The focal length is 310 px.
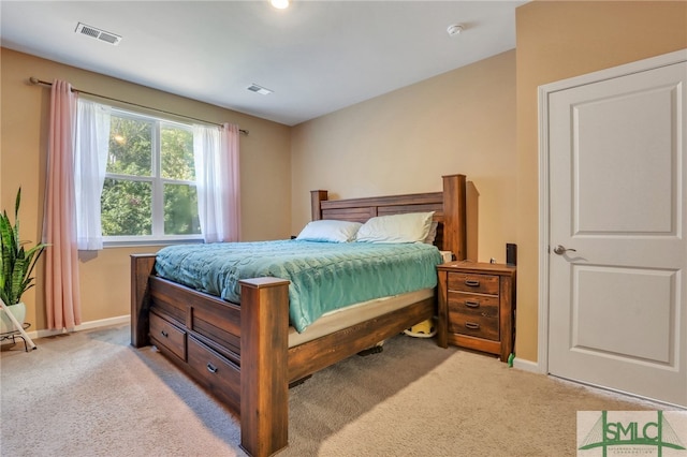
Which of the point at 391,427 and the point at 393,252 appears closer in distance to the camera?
the point at 391,427

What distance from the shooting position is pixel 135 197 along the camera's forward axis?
3586 mm

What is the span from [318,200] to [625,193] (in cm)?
334

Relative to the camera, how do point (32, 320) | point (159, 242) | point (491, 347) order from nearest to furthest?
point (491, 347) → point (32, 320) → point (159, 242)

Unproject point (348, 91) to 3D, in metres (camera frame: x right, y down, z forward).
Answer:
(0.06, -1.67, 3.77)

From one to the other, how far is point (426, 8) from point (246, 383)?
2.73 meters

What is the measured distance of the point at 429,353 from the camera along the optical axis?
2539 mm

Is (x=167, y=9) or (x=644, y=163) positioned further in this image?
(x=167, y=9)

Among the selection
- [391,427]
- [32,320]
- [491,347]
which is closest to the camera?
[391,427]

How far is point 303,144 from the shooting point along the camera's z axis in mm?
4969

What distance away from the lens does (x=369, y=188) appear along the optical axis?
4.05m

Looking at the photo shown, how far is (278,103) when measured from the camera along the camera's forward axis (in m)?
4.12

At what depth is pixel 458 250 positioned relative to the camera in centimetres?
304

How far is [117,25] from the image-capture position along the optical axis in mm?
2463

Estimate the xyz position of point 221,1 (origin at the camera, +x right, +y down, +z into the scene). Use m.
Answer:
(-0.87, -1.61, 2.20)

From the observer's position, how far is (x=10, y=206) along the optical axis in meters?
2.83

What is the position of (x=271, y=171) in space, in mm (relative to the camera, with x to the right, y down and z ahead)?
(-1139, -903, 4852)

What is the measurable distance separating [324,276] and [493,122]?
7.69 ft

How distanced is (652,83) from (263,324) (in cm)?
253

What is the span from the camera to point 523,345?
2260mm

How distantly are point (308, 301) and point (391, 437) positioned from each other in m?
0.77

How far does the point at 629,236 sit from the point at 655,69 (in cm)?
98

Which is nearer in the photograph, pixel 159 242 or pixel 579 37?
pixel 579 37
